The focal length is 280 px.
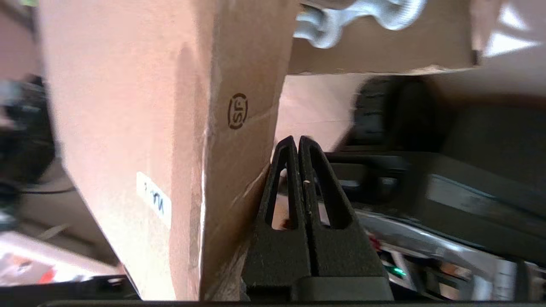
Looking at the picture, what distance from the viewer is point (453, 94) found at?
369 mm

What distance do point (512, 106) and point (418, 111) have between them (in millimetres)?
106

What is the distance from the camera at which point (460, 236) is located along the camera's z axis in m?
0.227

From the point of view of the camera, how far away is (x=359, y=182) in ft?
1.011

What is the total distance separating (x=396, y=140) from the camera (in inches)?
12.41

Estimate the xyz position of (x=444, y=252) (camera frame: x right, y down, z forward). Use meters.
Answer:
(0.153, 0.088, 0.246)

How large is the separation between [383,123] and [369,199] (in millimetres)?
101

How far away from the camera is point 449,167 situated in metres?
0.247

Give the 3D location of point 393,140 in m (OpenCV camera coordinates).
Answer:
(0.137, -0.016, 0.315)

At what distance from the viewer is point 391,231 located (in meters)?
0.272

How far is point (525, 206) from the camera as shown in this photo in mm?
229

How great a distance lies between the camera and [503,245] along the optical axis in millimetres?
219

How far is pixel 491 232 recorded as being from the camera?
22.5cm

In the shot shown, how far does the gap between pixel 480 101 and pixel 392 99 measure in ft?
0.398

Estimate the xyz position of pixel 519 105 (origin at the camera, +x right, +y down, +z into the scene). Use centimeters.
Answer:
(29.3, -5.8, 32.6)
